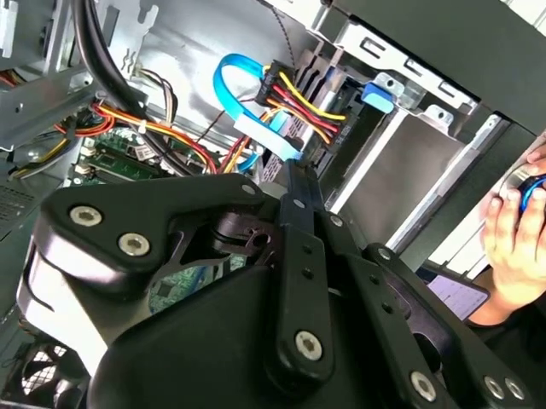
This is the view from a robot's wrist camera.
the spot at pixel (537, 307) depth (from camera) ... 49 cm
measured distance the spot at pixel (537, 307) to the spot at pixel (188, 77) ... 57 cm
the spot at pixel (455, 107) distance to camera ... 17 cm
